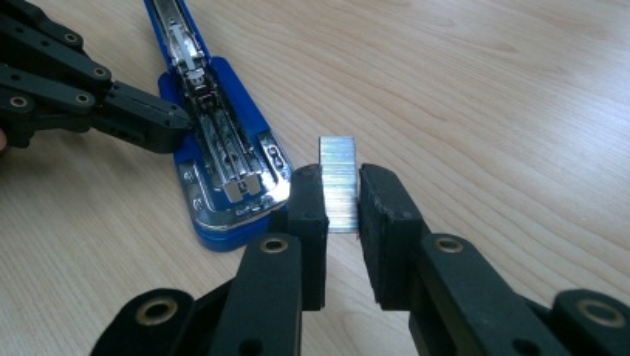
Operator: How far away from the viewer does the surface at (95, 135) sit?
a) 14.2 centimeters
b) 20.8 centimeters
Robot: b
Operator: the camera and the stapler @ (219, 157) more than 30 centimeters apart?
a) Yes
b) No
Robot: b
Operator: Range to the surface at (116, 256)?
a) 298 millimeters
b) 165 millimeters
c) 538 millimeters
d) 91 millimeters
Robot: b
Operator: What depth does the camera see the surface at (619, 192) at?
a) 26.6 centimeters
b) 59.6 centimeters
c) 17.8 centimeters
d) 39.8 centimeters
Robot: c
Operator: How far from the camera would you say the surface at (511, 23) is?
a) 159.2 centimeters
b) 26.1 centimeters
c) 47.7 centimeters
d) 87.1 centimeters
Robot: b
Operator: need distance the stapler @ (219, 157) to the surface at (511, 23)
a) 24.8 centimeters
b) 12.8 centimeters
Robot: a
